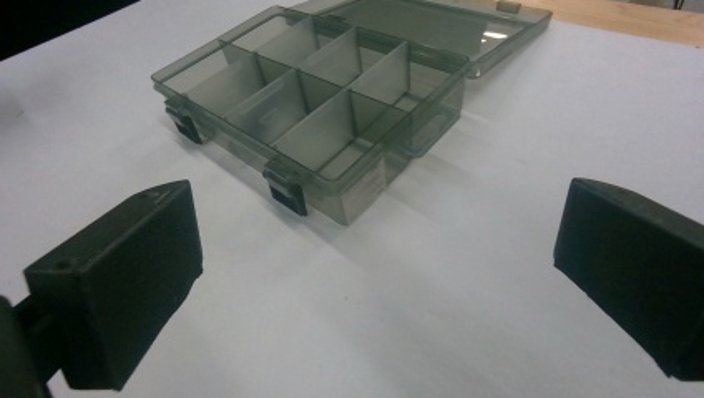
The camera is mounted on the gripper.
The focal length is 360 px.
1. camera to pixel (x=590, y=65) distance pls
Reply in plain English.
Looking through the camera, pixel (x=590, y=65) is about 0.270 m away.
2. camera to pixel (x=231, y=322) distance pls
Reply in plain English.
Looking through the camera, pixel (x=231, y=322) is about 0.181 m away.
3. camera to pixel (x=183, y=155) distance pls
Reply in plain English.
Looking through the camera, pixel (x=183, y=155) is about 0.271 m away.
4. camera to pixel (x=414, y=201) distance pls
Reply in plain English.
Looking through the camera, pixel (x=414, y=201) is about 0.213 m away.
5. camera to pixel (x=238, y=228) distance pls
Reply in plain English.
Looking through the camera, pixel (x=238, y=228) is about 0.219 m away.
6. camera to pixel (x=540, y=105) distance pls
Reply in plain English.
Looking through the camera, pixel (x=540, y=105) is about 0.250 m away.
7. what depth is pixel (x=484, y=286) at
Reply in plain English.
The range from the camera to pixel (x=484, y=286) is 0.173 m.
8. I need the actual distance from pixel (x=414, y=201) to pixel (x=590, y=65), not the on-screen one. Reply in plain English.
Measured in 3D, the distance from pixel (x=414, y=201) to pixel (x=590, y=65) is 0.185 m.
